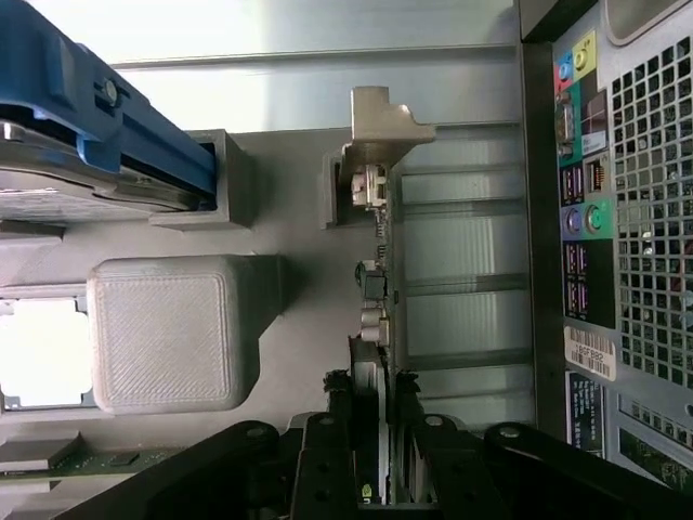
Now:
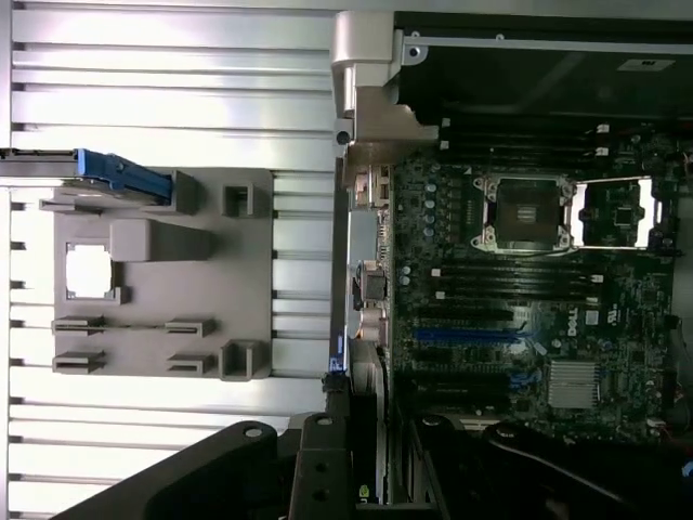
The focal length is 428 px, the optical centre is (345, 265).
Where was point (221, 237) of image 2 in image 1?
[306, 267]
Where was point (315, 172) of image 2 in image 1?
[478, 133]
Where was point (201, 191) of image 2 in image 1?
[263, 179]
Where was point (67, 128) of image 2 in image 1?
out of view
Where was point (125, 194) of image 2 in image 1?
[120, 185]
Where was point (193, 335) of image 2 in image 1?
hidden
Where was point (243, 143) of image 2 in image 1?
[336, 84]
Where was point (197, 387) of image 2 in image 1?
out of view
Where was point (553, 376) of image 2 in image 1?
out of view
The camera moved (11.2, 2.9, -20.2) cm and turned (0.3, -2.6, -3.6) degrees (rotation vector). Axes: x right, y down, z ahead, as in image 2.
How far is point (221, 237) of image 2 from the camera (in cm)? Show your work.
Same point in image 1: (306, 267)
Lens distortion: small
With the camera's turn undone = (306, 267) rotated by (-0.3, 2.6, 3.6) degrees = (325, 267)
Shift in x = 325 − 221 = 104 px
Pixels from centre = 325 − 345 = -20 px
Depth = (focal length × move right − pixels from centre × move ahead) / shift = (428 × 11.2 − (-20) × (-20.2)) / 104 = (4793.6 − 404) / 104 = 4389.6 / 104 = 42.2 cm
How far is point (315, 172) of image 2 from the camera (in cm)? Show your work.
Same point in image 1: (478, 133)
Lens distortion: small
With the camera's turn undone = (478, 133) rotated by (-0.3, 2.6, 3.6) degrees = (508, 143)
Shift in x = 508 − 315 = 193 px
Pixels from centre = 508 − 345 = 163 px
Depth = (focal length × move right − pixels from centre × move ahead) / shift = (428 × 11.2 − 163 × (-20.2)) / 193 = (4793.6 − (-3292.6)) / 193 = 8086.2 / 193 = 41.9 cm
